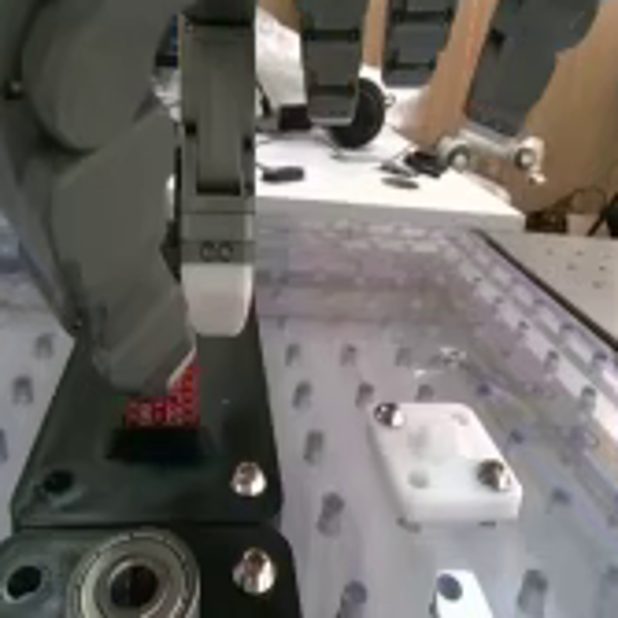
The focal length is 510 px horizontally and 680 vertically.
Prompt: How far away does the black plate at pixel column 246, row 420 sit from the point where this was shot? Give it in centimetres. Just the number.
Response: 16.1

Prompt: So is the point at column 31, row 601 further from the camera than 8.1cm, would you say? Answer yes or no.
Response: Yes.

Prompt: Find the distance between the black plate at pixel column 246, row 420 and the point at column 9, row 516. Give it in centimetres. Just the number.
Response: 6.8

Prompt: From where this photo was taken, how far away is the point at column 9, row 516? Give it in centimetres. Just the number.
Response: 13.4

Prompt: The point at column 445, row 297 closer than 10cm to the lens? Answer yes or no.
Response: No.

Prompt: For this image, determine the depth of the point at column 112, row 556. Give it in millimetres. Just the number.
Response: 97

